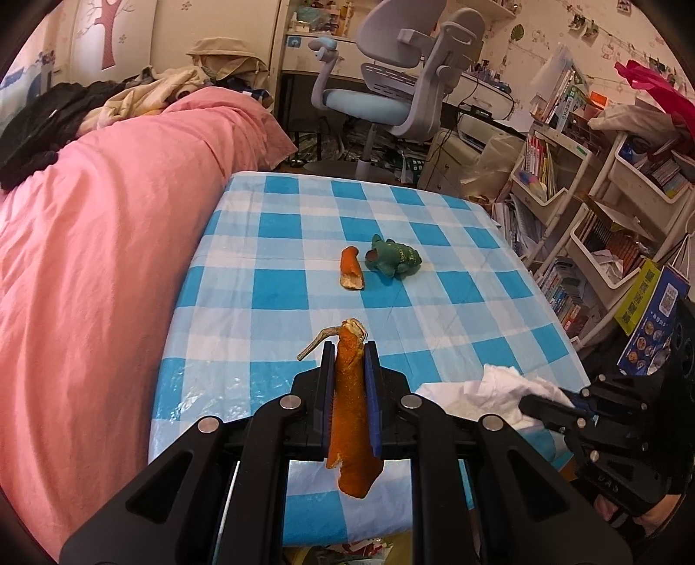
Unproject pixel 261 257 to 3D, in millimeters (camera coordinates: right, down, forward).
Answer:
(-96, -28, 291)

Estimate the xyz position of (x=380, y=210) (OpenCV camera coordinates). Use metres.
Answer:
(0.055, -0.116, 0.416)

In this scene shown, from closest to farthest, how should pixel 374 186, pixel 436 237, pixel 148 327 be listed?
pixel 148 327 < pixel 436 237 < pixel 374 186

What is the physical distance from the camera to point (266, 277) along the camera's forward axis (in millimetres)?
274

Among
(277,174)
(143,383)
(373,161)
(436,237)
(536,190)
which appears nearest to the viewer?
(143,383)

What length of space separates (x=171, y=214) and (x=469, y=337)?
1.228 feet

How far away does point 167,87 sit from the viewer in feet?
1.601

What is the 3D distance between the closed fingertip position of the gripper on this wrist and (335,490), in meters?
0.112

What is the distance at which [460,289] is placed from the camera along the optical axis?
0.323 metres

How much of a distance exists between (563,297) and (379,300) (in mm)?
834

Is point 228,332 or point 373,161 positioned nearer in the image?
point 228,332

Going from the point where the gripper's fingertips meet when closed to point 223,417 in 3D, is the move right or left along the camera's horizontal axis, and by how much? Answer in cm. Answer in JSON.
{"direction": "left", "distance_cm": 9.2}

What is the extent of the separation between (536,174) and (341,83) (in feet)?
3.041

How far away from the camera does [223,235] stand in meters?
0.302

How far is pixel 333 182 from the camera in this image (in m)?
0.448

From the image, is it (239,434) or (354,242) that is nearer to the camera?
(239,434)

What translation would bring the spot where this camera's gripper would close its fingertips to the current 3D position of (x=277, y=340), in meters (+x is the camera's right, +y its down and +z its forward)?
(-0.060, 0.015, 0.097)

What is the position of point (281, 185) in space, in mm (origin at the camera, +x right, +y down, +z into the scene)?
(-106, -159, 409)

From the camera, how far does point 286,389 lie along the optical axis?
197 millimetres

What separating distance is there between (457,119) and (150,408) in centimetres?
155.2

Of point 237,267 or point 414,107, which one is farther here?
point 414,107

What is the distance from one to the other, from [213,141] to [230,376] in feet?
1.422

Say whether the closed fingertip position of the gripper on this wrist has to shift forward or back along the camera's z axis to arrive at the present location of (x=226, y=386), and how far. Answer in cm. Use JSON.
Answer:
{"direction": "forward", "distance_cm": 5.5}

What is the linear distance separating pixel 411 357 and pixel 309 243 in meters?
0.182

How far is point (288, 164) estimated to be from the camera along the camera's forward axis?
4.679 ft

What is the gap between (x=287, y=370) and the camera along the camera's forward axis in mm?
209

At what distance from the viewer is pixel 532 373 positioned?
0.804ft
